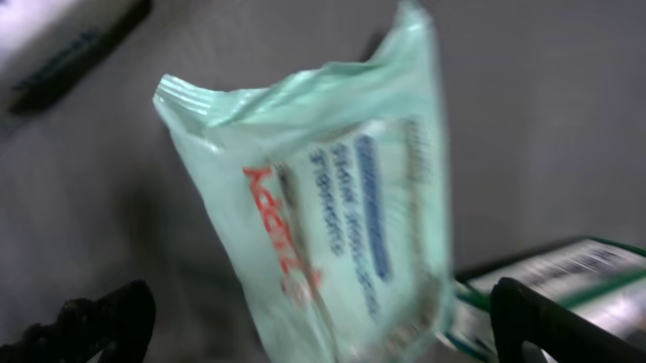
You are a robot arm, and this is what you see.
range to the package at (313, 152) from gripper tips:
43 mm.
